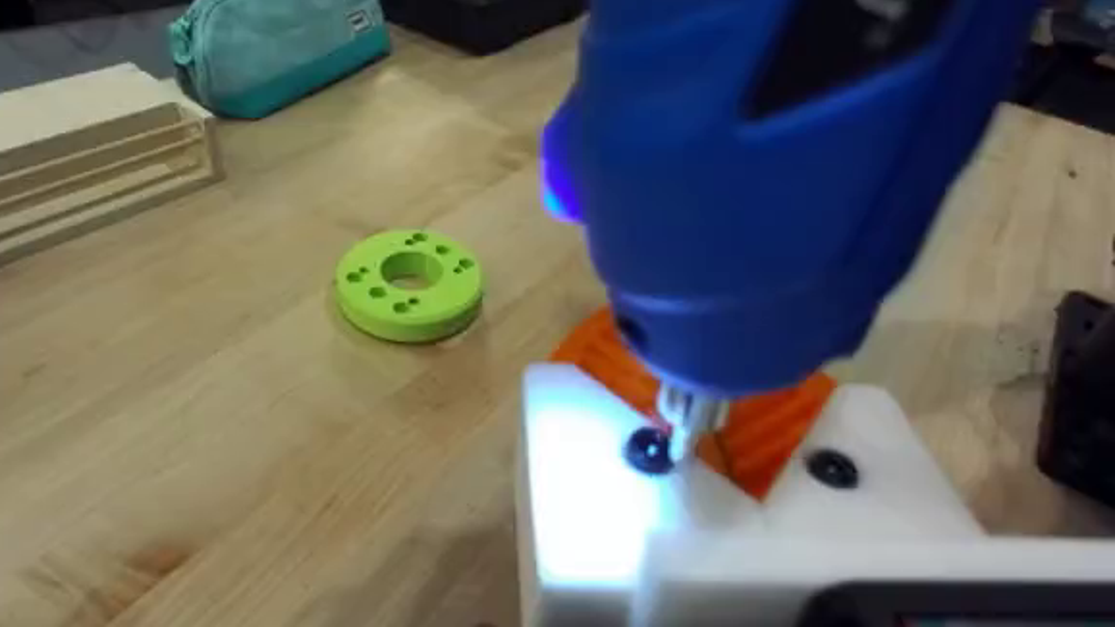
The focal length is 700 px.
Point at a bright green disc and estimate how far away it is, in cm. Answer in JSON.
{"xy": [409, 288], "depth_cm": 43.6}
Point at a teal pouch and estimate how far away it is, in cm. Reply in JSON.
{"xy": [280, 29], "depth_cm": 59.2}
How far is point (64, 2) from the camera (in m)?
1.427
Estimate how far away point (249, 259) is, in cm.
44.8
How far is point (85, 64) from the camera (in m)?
1.320
